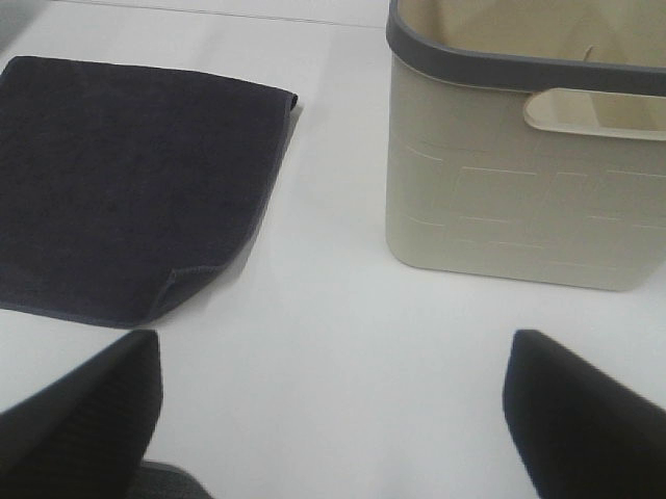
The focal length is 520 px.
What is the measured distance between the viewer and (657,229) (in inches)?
14.07

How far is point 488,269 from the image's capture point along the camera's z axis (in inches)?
16.69

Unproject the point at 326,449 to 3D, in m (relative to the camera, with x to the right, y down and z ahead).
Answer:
(-0.005, 0.143, 0.343)

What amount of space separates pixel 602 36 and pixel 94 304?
524 mm

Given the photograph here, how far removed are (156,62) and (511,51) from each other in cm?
42.2

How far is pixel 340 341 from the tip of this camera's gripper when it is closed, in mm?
280

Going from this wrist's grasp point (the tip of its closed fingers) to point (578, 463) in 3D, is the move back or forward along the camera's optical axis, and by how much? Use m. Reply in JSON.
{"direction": "back", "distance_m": 0.029}

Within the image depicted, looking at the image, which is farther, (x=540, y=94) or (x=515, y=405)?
(x=540, y=94)

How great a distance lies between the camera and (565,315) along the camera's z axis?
41.5cm

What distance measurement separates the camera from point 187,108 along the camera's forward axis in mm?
572

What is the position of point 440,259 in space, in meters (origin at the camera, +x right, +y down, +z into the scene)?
(0.087, 0.023, 0.421)

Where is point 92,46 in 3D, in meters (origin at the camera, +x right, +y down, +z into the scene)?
(-0.299, -0.230, 0.652)

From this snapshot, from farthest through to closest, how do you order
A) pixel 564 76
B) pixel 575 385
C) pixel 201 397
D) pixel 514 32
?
1. pixel 514 32
2. pixel 201 397
3. pixel 564 76
4. pixel 575 385

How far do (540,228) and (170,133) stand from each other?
1.227ft

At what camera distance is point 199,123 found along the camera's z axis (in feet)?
1.823

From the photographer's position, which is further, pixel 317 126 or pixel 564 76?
pixel 317 126

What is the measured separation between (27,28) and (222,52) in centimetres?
25.8

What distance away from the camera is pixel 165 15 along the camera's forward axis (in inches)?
27.88

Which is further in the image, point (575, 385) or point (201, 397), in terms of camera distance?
point (201, 397)

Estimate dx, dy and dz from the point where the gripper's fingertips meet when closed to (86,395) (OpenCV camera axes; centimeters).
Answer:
(-4.1, -0.4, -3.3)

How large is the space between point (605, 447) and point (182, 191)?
45.3cm

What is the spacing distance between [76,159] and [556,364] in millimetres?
518

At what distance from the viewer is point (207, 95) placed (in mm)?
587

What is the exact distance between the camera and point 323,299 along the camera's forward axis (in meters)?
0.419

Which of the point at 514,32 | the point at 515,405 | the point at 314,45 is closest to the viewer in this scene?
the point at 515,405

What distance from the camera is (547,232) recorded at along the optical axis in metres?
0.376

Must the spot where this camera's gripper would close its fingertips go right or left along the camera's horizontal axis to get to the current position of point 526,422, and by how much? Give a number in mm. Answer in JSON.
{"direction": "right", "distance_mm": 40}
